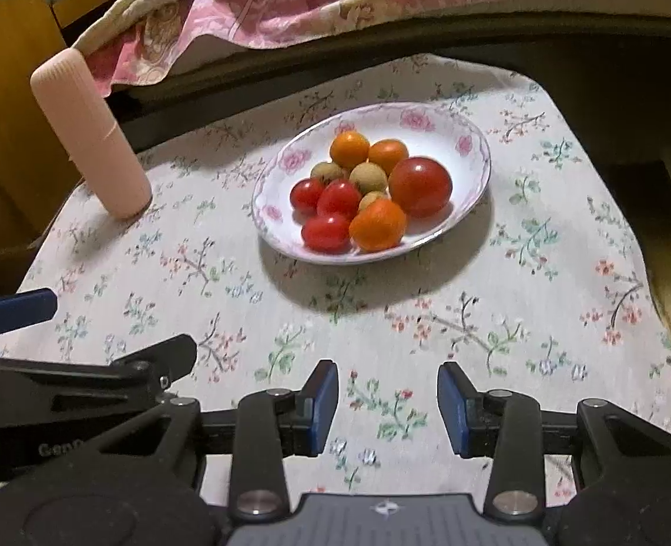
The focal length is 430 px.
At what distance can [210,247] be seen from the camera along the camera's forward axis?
1.217ft

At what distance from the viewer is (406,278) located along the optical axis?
11.51 inches

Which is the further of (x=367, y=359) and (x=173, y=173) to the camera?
(x=173, y=173)

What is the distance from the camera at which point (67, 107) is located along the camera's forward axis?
338 millimetres

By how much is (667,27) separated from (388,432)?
518 mm

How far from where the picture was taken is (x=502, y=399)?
0.096 m

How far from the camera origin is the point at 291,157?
379 mm

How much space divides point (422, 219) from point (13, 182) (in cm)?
83.4

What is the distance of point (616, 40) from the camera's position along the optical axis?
36.3 centimetres

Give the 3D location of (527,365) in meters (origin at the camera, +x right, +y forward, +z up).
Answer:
(0.107, 0.227, -0.053)

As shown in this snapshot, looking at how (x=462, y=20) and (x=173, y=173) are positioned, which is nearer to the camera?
(x=462, y=20)

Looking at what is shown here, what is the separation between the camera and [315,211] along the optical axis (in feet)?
1.110

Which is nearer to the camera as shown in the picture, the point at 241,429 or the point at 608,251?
the point at 241,429

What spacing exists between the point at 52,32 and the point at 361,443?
106.6 centimetres

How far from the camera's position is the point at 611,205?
0.282m

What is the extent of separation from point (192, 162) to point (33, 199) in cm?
54.5

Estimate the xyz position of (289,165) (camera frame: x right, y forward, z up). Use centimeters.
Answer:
(-4.1, 37.8, 9.4)
